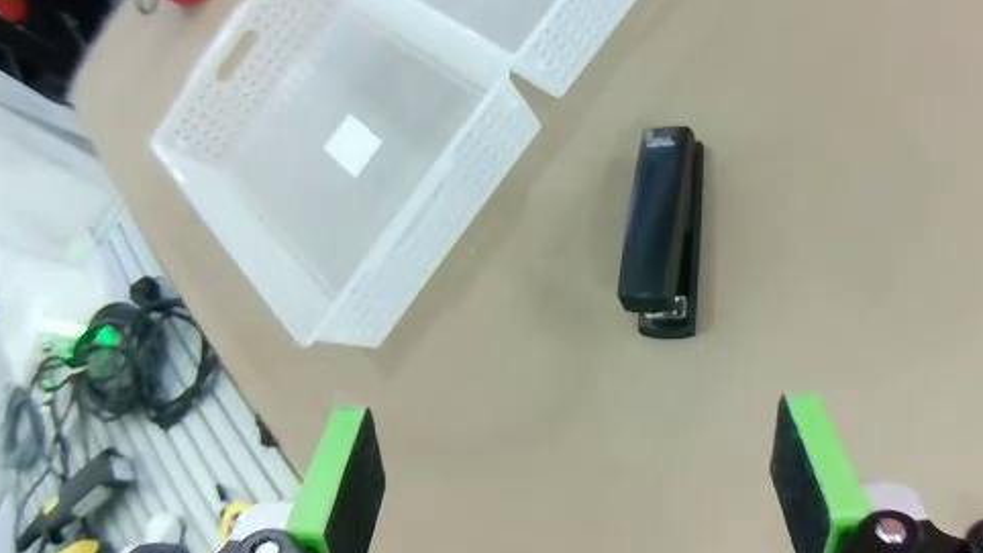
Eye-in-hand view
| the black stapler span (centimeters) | 11.9 |
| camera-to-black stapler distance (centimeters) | 38.4 |
